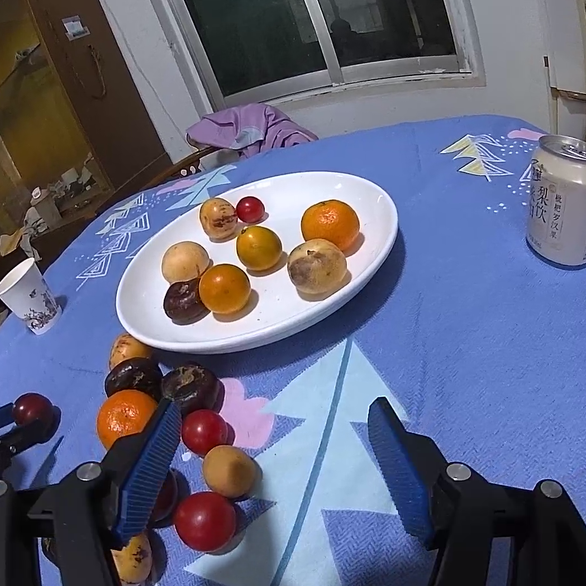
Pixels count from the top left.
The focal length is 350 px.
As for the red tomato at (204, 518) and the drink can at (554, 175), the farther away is the drink can.
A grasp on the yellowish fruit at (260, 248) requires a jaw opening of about 1.5 inches.
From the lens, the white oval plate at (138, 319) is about 10.7 inches away.
